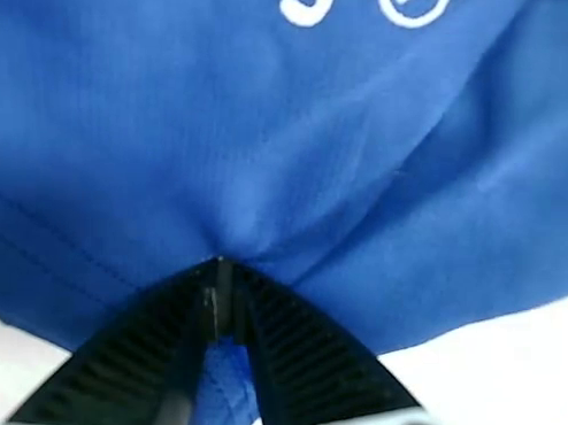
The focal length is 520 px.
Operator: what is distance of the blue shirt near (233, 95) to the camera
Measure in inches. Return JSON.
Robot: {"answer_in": 4.4}
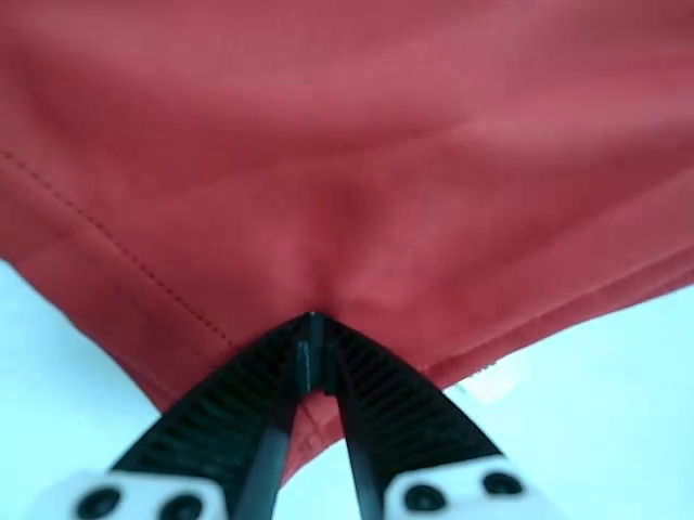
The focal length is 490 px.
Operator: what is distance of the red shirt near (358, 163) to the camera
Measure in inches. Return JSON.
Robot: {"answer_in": 4.5}
